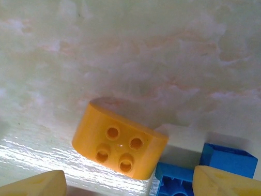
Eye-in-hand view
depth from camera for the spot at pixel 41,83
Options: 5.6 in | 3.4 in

5.6 in

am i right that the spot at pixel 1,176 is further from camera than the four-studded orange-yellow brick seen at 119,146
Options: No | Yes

Yes

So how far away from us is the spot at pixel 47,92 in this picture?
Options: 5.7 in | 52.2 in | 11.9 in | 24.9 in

5.7 in

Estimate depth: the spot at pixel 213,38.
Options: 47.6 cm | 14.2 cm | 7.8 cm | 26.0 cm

14.2 cm

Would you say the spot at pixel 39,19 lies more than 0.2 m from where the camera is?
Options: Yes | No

No

